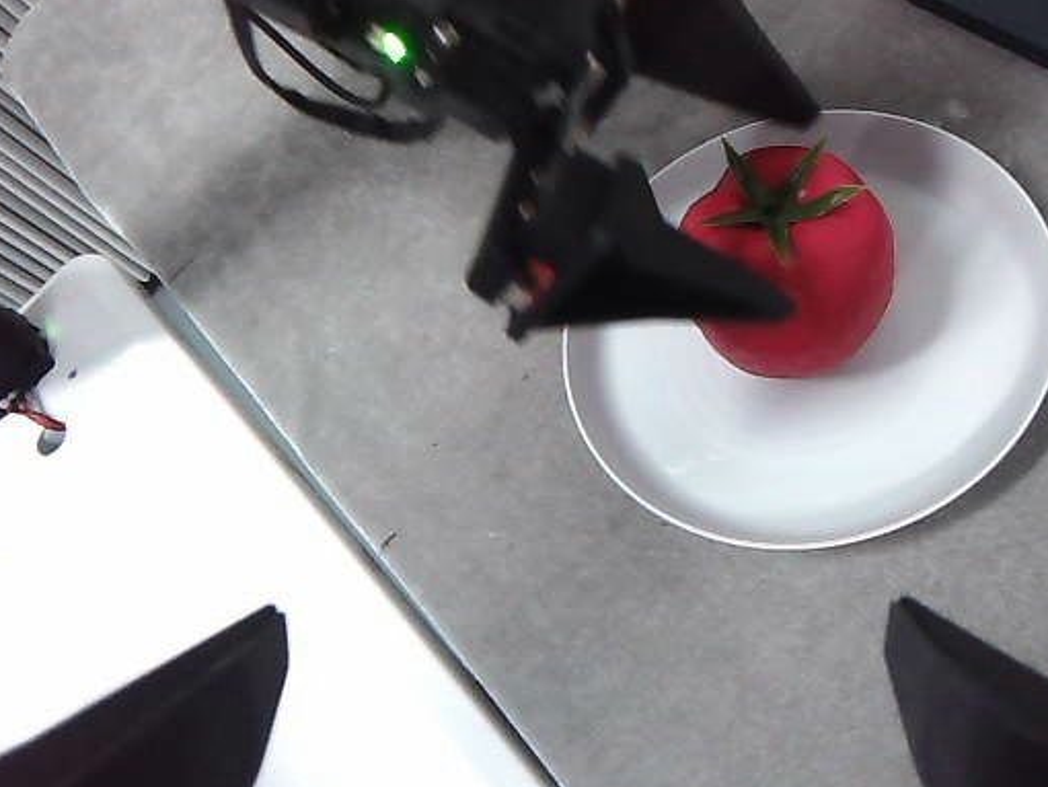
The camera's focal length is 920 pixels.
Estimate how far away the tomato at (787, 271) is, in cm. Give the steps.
Actual span ~ 8.1 cm
Edge pixels: (785, 147), (790, 377)
Span in pixels = sqrt((790 - 785)**2 + (377 - 147)**2) = 230 px
Distance from the camera = focal length * actual span / span in pixels = 920 * 8.1 / 230 = 32.4 cm
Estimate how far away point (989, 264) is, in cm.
34.7
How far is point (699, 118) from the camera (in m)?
0.428
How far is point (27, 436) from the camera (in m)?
0.502
